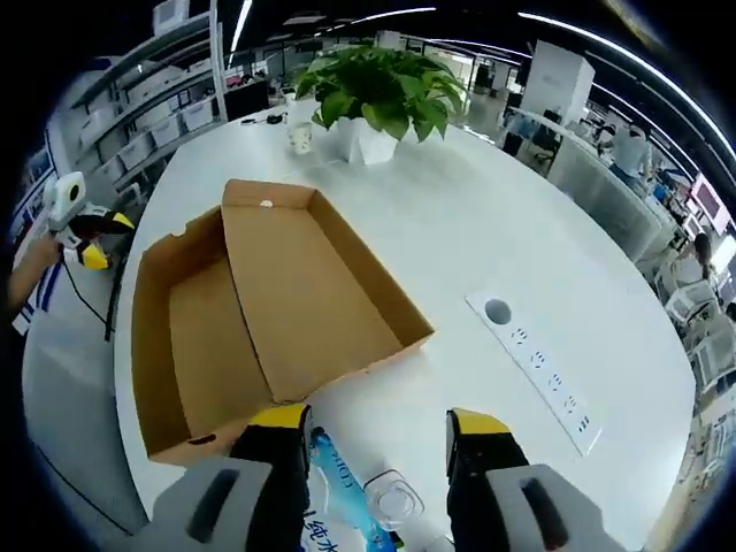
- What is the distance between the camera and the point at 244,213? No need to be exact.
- I'd estimate 0.29m.
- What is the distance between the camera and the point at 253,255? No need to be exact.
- I'd estimate 0.24m.
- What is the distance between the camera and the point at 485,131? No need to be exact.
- I'd estimate 3.50m.
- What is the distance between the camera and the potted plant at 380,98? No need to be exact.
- I'd estimate 0.34m.
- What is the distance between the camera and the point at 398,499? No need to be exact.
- I'd estimate 0.10m.
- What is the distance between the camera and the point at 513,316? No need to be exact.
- I'd estimate 0.30m.
